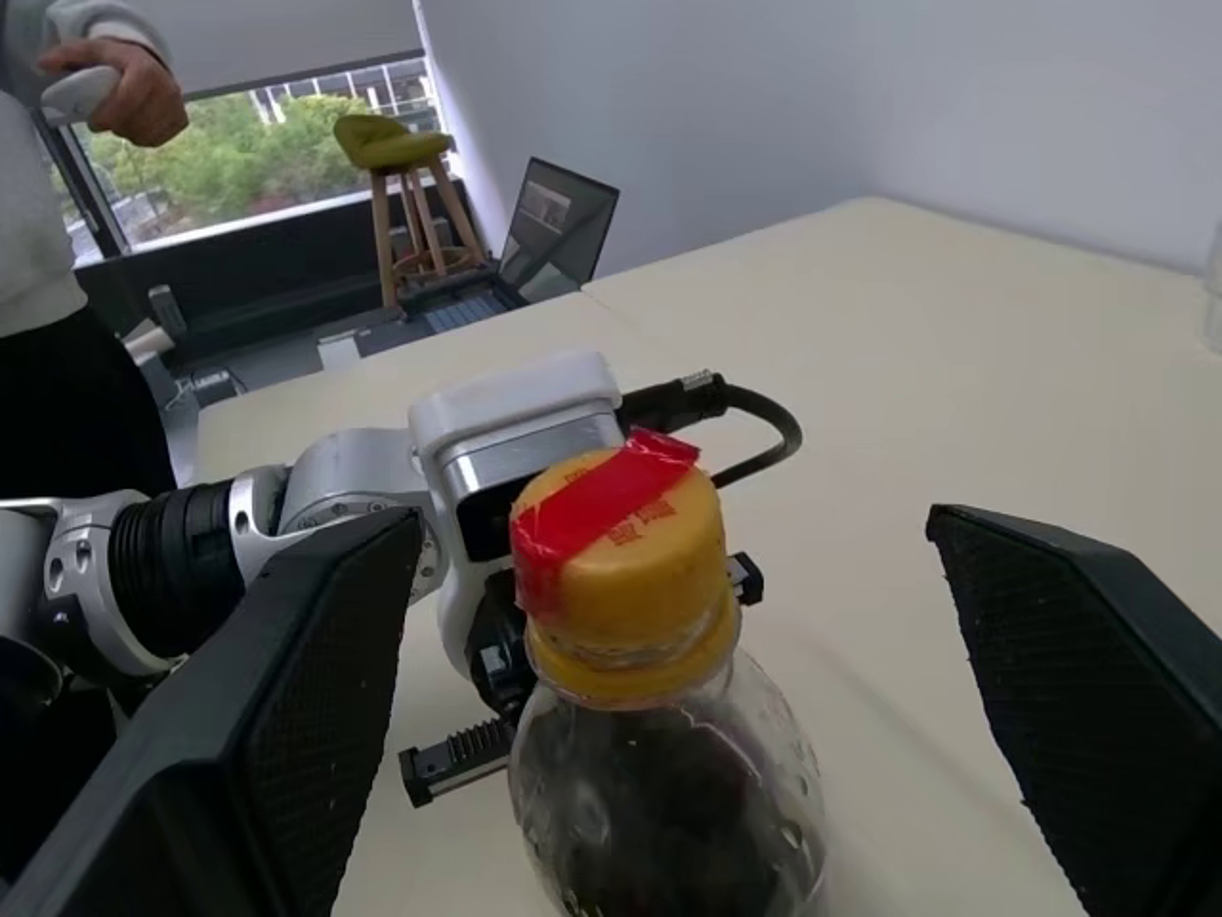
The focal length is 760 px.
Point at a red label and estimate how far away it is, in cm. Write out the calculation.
Pixel: (608, 501)
Edges: (518, 581), (679, 441)
Size in the image = √((679 − 518)² + (581 − 441)²) = 213 px
Actual size ≈ 3.0 cm
Depth = focal length × actual size ÷ size in the image = 760 × 3.0 ÷ 213 = 10.7 cm
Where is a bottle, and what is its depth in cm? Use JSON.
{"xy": [663, 772], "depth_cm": 12.0}
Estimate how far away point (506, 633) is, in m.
0.197
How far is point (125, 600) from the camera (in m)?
0.246
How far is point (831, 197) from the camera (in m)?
0.930
